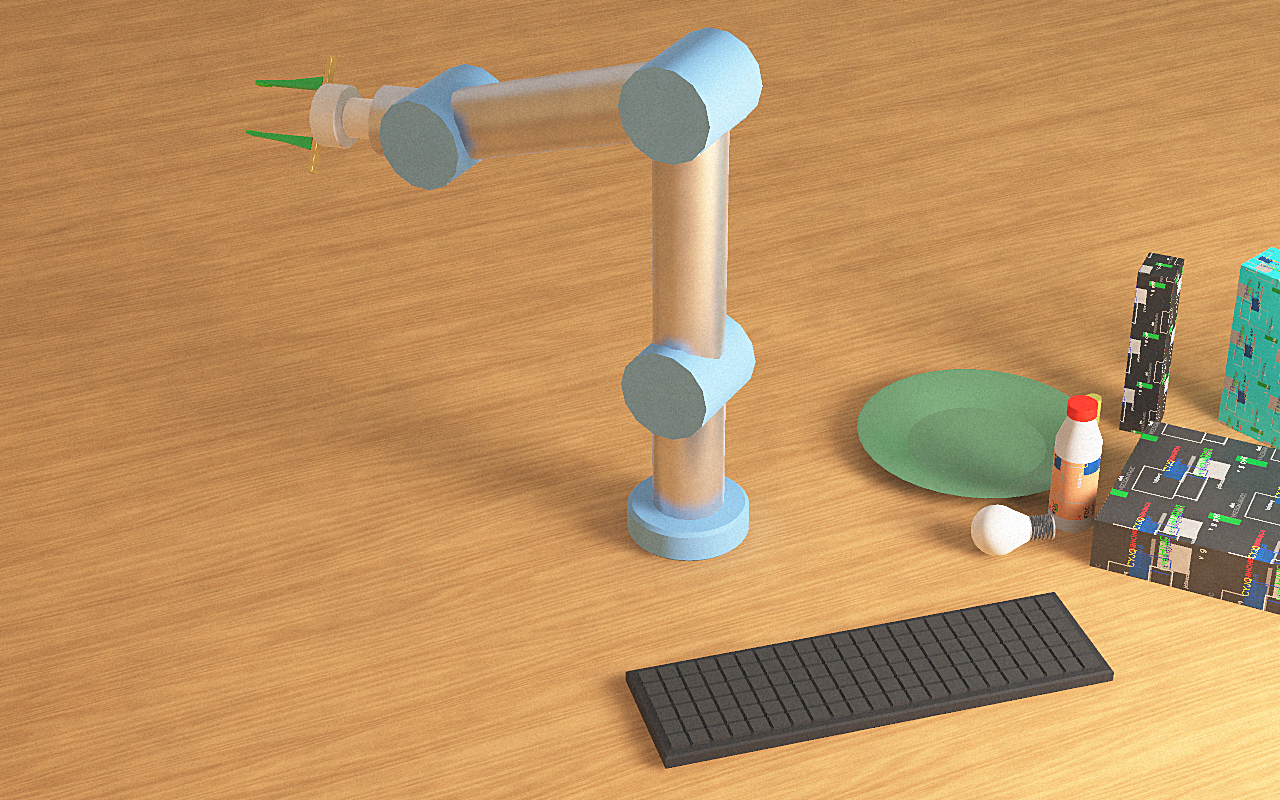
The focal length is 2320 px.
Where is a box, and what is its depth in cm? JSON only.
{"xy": [1151, 341], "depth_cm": 245.8}
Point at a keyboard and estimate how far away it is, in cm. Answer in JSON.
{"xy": [863, 678], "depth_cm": 214.0}
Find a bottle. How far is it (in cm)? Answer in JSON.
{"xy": [1076, 466], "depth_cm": 232.3}
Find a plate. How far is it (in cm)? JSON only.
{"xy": [966, 432], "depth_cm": 251.9}
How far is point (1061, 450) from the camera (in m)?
2.325
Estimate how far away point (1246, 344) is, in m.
2.469
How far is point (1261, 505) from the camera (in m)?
2.302
